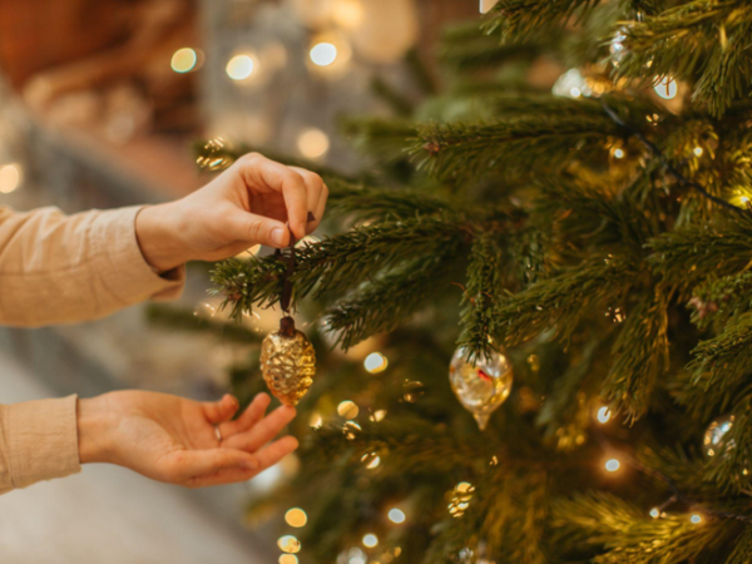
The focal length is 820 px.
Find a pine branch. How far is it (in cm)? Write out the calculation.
Location: (337, 261)
Edges: (214, 291), (468, 226)
Span in pixels = sqrt((468 - 214)^2 + (291 - 226)^2) = 262 px
Real span: about 21.0 cm
Distance from the camera = focal length * real span / span in pixels = 820 * 21.0 / 262 = 65.7 cm
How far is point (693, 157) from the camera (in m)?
0.672
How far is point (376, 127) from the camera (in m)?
0.906
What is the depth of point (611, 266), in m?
0.640
